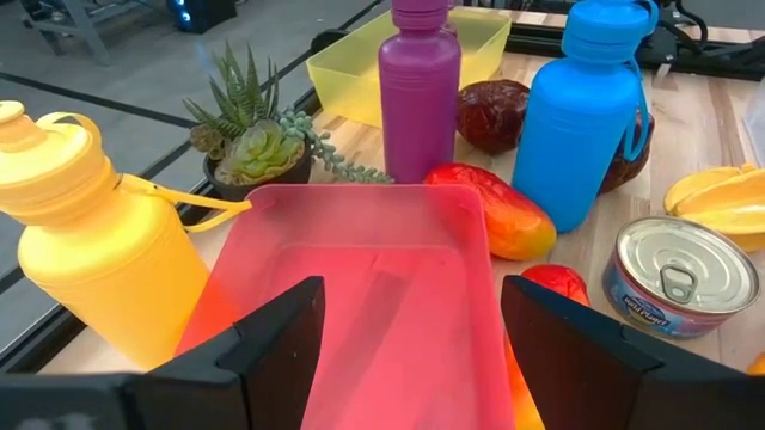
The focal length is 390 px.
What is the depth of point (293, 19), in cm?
327.8
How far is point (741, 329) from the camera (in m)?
0.28
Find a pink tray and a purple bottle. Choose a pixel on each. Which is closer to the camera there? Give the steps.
Pink tray: at (389, 238), depth ≈ 34.6 cm
Purple bottle: at (421, 53), depth ≈ 31.4 cm
Compare the depths: 31.4 < 34.6
Closer to the camera: purple bottle
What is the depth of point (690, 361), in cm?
6.0
